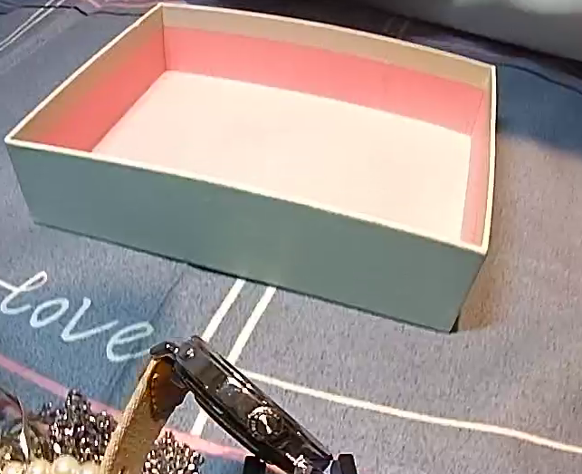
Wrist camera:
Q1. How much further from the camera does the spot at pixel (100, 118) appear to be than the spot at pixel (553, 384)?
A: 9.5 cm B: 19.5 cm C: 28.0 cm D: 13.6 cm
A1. A

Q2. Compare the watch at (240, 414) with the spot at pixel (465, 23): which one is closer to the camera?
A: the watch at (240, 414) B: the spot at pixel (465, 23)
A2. A

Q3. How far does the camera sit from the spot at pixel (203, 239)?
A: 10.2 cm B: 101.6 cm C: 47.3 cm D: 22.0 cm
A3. D

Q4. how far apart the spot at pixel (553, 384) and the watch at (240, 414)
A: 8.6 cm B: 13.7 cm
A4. B

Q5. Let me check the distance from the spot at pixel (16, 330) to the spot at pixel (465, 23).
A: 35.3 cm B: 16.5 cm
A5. A

